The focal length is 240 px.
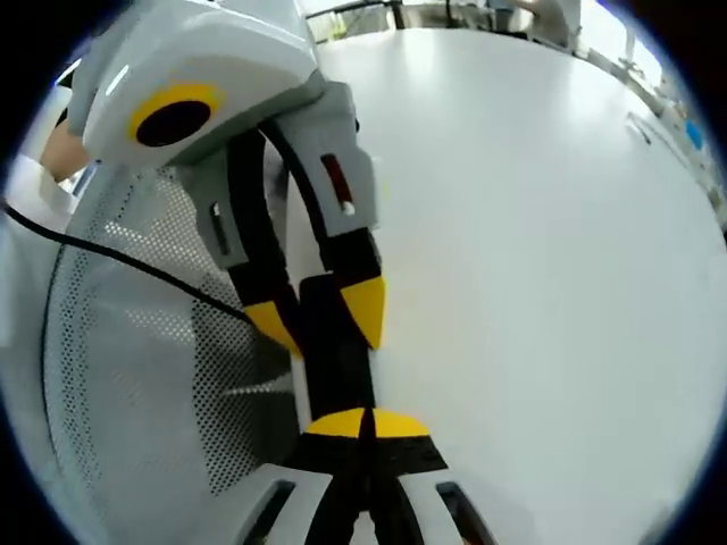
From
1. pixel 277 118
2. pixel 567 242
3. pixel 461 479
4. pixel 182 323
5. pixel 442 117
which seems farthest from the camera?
pixel 442 117

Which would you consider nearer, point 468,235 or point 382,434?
point 382,434

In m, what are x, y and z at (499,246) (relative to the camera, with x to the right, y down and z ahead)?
(0.087, -0.029, 0.137)

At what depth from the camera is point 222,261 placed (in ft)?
0.336

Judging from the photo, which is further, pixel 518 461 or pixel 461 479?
pixel 518 461

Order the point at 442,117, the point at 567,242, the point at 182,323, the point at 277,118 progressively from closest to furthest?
the point at 277,118, the point at 567,242, the point at 182,323, the point at 442,117

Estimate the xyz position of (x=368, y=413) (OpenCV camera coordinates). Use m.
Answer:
(0.002, 0.059, 0.105)

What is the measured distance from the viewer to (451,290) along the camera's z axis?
0.450 feet

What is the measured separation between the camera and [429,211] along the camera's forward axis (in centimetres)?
15.4

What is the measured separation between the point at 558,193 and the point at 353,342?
0.196 m

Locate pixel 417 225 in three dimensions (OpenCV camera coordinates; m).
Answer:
(0.035, -0.044, 0.153)

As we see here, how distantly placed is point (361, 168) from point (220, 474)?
0.220 meters

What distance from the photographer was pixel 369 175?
0.083m

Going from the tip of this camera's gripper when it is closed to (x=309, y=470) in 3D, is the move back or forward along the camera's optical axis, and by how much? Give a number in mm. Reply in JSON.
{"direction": "back", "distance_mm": 75}

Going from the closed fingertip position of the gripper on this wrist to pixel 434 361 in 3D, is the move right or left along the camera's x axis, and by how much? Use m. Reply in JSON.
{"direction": "right", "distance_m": 0.028}

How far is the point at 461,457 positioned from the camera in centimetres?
10.8

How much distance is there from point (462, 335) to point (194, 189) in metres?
0.161

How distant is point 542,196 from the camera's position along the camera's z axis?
138 millimetres

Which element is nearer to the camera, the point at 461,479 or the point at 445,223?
the point at 461,479

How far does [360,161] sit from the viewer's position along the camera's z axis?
80mm

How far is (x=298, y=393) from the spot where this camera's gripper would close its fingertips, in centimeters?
5.4

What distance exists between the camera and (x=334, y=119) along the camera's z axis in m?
0.071

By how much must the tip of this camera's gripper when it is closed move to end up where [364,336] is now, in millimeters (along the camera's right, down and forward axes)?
(-12, -30, 3)

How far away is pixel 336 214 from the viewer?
0.090 meters

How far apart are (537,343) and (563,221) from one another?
0.097m

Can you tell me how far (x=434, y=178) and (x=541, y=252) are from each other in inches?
3.71
